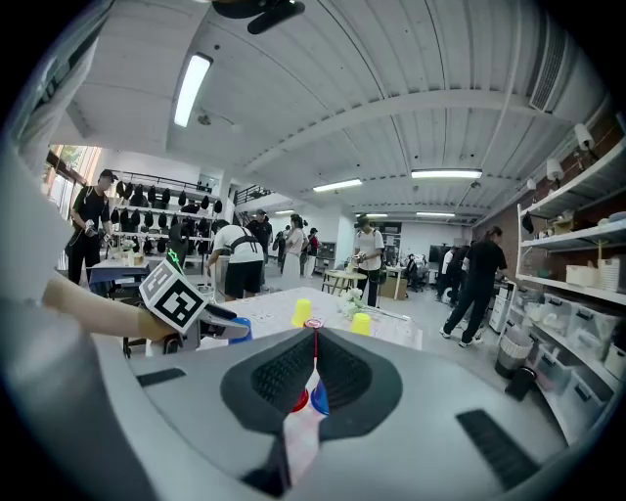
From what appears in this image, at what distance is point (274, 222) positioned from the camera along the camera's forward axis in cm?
555.3

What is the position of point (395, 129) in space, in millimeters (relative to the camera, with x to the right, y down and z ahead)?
(1166, -1851, 1623)

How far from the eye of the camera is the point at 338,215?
194.51 inches

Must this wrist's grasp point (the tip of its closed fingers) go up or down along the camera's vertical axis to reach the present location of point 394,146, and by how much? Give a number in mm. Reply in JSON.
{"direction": "up", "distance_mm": 1908}

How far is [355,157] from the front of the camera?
2.537 meters

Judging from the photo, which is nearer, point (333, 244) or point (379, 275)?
point (379, 275)

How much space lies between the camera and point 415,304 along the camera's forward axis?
2.890 metres

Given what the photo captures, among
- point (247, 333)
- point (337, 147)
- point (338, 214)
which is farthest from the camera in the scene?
point (338, 214)

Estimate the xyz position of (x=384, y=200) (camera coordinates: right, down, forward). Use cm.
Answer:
(230.2, -186.1, 452.5)

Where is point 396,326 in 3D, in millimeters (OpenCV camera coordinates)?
(302, 266, 485)

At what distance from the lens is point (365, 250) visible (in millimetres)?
2202

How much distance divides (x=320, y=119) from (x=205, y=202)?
94.34 inches

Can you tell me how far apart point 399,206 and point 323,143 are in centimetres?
367.2

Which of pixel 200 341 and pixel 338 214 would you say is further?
pixel 338 214

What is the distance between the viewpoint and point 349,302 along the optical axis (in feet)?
1.806

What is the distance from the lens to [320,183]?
157.71 inches

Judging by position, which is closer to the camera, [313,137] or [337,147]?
[313,137]

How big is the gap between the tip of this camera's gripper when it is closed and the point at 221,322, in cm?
19.8

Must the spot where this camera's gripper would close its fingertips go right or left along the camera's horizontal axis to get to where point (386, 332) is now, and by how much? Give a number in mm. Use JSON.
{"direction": "right", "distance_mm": 247}

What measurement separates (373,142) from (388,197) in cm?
258.4

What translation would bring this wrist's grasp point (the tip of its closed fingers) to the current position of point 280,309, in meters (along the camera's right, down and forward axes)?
(-0.135, 0.161, 0.450)

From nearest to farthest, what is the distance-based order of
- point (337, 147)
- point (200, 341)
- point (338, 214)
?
point (200, 341), point (337, 147), point (338, 214)

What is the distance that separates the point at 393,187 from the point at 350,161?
1.551 m

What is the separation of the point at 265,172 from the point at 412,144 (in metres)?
3.372

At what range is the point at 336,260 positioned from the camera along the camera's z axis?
16.641 ft

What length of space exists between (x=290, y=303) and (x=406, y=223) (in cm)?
586.1

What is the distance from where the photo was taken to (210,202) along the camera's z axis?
8.389ft
